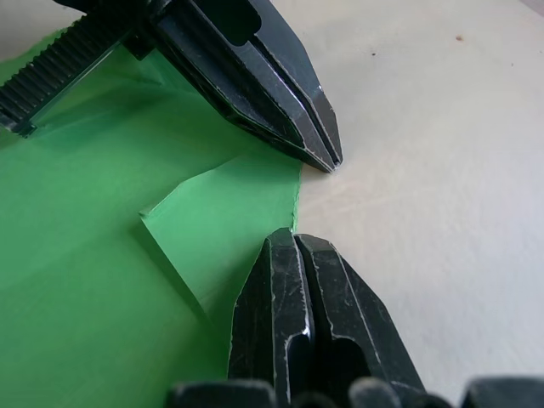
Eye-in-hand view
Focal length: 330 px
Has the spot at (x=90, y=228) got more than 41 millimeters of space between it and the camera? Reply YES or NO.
YES
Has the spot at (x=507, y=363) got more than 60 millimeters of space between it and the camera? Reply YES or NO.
YES
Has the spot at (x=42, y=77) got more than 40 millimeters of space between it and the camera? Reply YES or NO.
YES
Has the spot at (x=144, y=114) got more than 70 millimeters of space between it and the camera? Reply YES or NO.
YES
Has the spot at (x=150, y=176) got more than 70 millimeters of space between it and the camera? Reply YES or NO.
YES
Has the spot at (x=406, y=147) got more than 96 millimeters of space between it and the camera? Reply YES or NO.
YES
